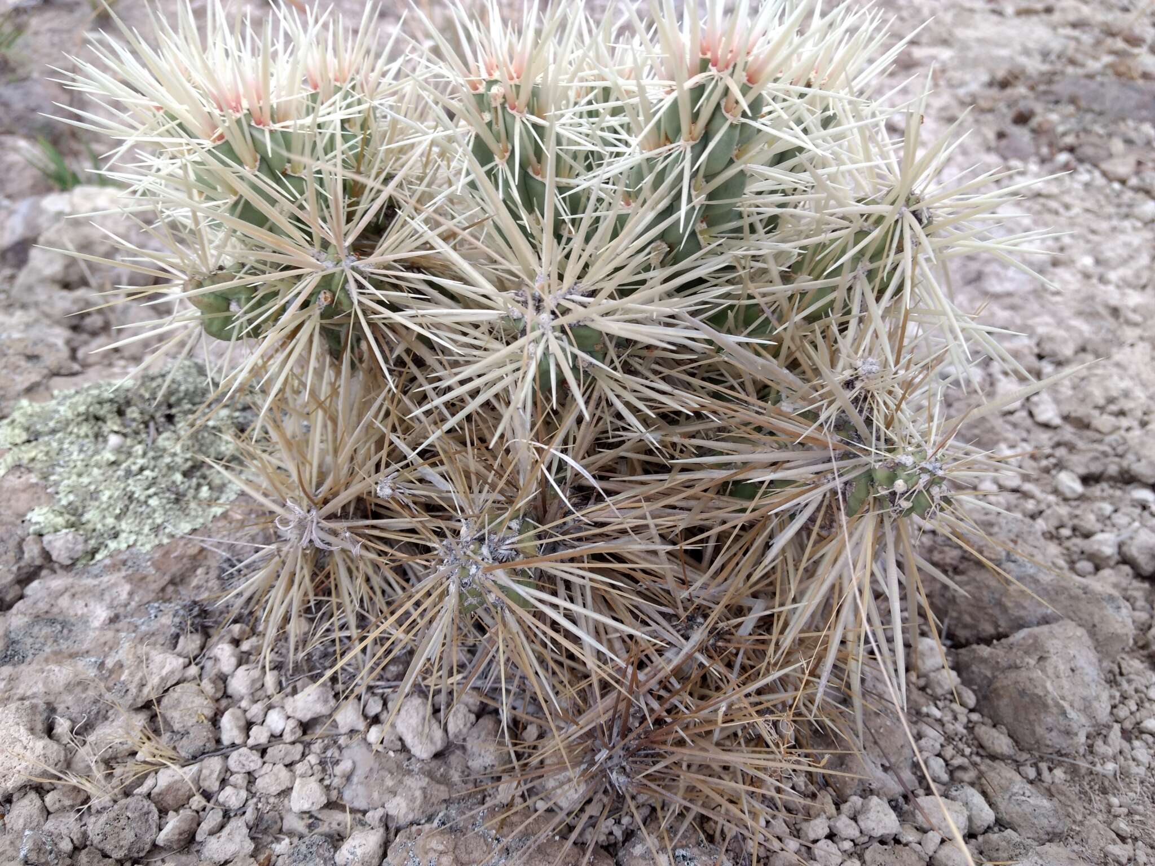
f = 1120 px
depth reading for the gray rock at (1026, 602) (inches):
13.7
